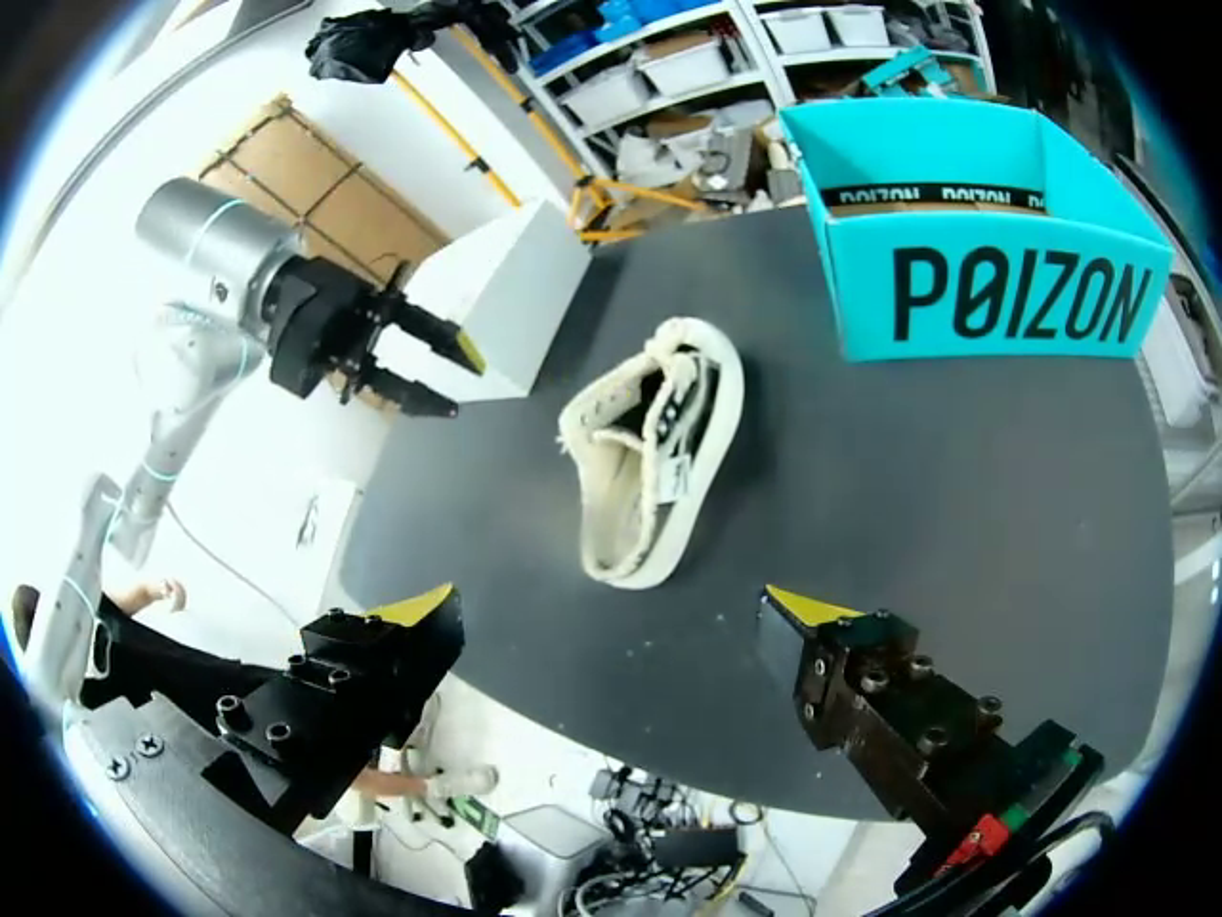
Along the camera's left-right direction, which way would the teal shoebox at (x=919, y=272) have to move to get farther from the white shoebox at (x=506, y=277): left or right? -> Right.
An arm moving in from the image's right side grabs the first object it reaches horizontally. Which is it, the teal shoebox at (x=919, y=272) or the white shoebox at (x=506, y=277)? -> The teal shoebox.
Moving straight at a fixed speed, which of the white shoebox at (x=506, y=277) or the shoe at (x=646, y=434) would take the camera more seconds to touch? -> The white shoebox.
